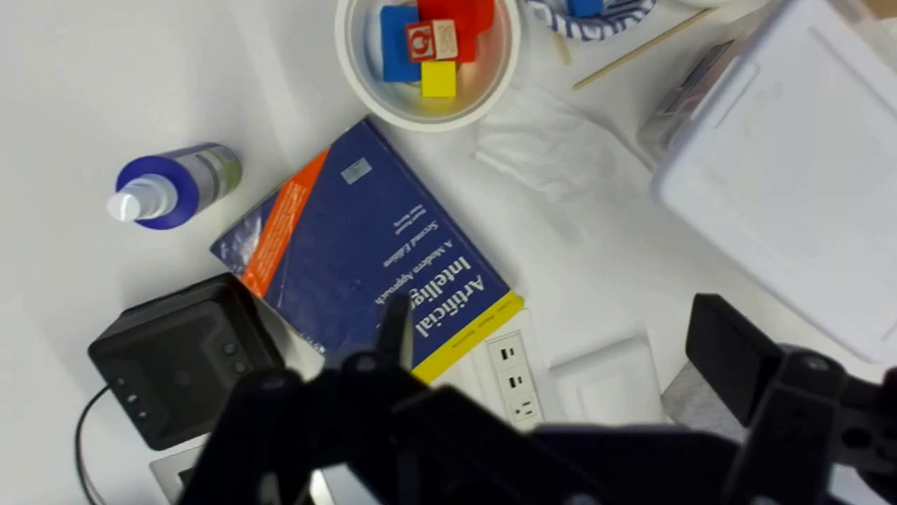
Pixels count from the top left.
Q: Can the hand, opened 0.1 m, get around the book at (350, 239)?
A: no
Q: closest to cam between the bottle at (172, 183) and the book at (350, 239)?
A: the bottle
